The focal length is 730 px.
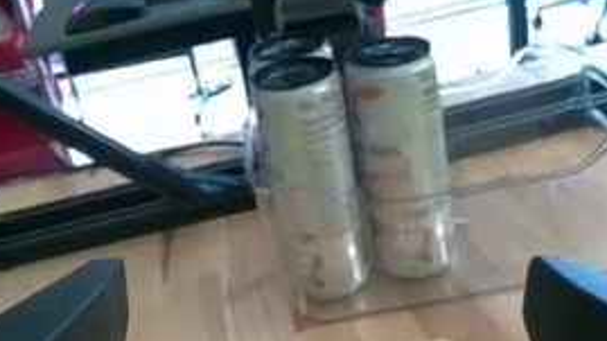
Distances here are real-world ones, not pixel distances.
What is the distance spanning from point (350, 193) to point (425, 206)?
48mm

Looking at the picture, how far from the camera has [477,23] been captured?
11.133 ft

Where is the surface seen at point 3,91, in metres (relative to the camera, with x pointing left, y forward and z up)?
(0.239, 0.570, 0.063)

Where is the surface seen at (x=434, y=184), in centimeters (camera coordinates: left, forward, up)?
(-8.1, 46.2, -0.8)

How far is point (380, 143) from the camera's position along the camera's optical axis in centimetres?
44.7

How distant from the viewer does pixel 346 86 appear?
45.0 cm

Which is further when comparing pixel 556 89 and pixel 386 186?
pixel 556 89

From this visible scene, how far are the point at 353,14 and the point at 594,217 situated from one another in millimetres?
227

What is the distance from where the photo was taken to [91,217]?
2.155 feet

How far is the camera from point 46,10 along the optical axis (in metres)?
1.28

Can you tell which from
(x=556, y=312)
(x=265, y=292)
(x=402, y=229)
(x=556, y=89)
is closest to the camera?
(x=556, y=312)

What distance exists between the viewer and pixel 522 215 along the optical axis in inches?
18.48

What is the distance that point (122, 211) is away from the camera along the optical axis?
2.124 feet

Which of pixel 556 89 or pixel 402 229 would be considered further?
pixel 556 89

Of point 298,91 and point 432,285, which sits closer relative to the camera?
point 298,91

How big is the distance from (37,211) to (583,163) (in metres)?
0.47

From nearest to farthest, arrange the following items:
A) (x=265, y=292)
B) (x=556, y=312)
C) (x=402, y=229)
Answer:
(x=556, y=312)
(x=402, y=229)
(x=265, y=292)

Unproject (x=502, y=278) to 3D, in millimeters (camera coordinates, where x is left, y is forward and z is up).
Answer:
(-132, 496, -72)

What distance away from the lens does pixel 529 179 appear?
1.496 feet

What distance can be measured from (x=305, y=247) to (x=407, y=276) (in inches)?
2.84

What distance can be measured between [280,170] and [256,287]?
0.429 feet

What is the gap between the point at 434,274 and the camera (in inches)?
19.17

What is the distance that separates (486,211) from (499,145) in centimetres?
22.3
